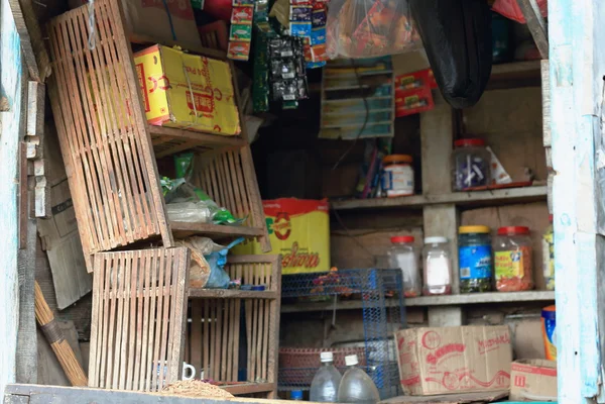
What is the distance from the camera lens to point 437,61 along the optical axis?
142 inches

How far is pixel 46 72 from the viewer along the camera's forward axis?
12.9ft

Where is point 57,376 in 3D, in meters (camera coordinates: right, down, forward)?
(-1.08, 0.77, 3.98)

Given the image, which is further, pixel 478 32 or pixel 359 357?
pixel 359 357

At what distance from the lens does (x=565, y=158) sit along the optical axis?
2518 millimetres

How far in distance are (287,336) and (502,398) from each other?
5.61 feet

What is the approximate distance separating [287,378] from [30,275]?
1463 mm

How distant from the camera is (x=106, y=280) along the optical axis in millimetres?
3867

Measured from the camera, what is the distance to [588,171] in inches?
98.1

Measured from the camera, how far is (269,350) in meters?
4.12

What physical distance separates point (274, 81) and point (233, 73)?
326 millimetres

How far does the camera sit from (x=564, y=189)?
2510 mm

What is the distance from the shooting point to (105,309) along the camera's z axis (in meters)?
3.85

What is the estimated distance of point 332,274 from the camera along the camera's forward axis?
4.59 metres

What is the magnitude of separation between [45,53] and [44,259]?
92cm

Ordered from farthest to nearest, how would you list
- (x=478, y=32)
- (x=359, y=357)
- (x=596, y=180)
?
1. (x=359, y=357)
2. (x=478, y=32)
3. (x=596, y=180)

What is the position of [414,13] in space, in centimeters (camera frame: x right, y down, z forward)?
(45, -75, 359)

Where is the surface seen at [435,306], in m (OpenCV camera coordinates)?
(0.73, 0.57, 4.97)

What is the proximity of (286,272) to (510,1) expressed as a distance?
1957 millimetres

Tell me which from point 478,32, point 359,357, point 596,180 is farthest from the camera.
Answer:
point 359,357

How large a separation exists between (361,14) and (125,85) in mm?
1149

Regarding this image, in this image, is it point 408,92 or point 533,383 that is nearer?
point 533,383
